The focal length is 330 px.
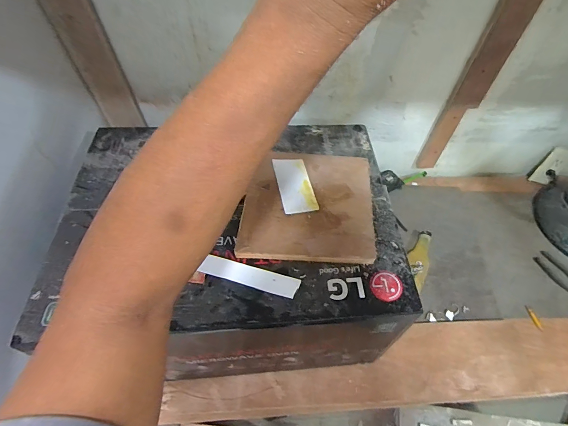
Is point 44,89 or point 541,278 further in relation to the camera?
point 541,278

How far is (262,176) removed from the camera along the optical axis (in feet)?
1.93

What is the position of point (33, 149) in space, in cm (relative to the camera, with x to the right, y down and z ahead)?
(-41.5, -10.6, 58.8)

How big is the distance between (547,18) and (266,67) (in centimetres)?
78.6

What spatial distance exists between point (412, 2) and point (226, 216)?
0.61 m

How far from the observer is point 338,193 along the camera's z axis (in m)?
0.56

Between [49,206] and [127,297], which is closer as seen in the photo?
[127,297]

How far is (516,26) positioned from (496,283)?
0.59 meters

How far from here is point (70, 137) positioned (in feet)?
2.26

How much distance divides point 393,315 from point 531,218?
0.76 meters

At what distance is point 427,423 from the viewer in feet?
2.59

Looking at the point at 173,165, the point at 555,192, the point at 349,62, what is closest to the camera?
the point at 173,165

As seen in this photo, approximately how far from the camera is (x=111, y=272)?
0.24 meters

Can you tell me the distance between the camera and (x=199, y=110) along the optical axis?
208 millimetres

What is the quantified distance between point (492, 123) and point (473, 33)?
324 millimetres

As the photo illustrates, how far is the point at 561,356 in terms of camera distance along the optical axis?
72.2cm

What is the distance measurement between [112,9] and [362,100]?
54.8 cm

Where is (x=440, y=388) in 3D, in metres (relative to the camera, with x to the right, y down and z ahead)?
(0.331, 0.369, 0.669)

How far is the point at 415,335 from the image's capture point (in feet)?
2.50

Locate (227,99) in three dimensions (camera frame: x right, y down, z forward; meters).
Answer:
(-0.033, -0.069, 0.204)

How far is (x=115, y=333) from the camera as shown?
23.0 cm

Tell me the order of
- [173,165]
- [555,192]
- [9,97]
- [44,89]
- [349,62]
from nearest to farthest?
[173,165]
[9,97]
[44,89]
[349,62]
[555,192]
